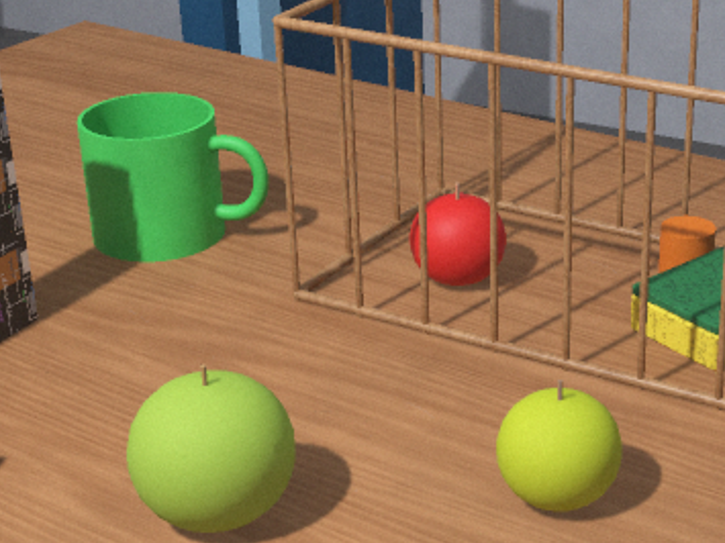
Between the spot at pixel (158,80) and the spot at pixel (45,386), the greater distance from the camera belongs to the spot at pixel (158,80).
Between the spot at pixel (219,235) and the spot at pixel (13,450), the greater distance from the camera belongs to the spot at pixel (219,235).
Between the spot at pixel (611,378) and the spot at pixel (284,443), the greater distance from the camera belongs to the spot at pixel (611,378).
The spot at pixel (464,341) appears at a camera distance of 35.3in.
